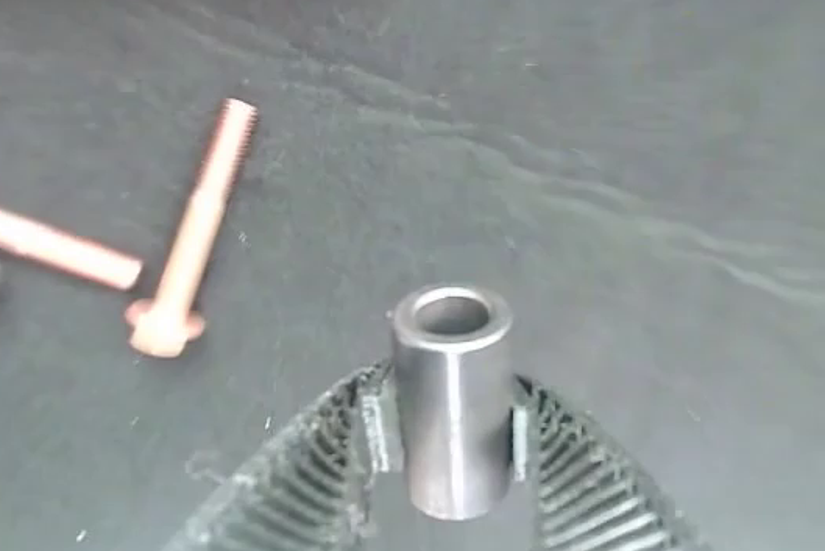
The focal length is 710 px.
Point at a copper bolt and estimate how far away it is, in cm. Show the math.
Position in the image: (166, 323)
Edge pixels: (149, 354), (247, 145)
Span in pixels = √((247 − 149)² + (354 − 145)²) = 231 px
Real span ≈ 7.0 cm
Depth = focal length × real span ÷ span in pixels = 710 × 7.0 ÷ 231 = 21.5 cm
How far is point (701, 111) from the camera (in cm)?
21.7
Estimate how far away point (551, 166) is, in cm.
21.8
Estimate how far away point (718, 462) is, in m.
0.250
